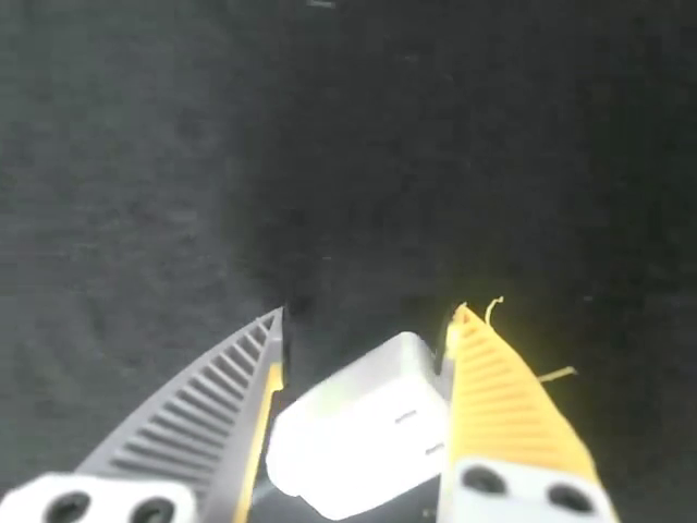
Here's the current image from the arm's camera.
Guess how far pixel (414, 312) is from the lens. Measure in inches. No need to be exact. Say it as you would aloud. Five inches
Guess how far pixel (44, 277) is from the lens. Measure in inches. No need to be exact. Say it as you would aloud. Five inches
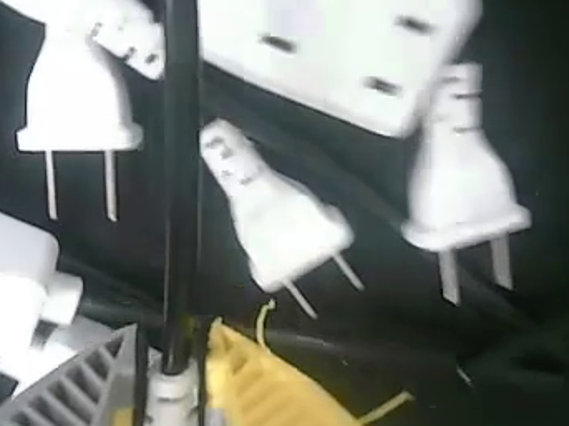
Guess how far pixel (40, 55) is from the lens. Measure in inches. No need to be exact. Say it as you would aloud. Six inches
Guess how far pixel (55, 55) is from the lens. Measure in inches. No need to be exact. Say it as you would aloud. Six inches
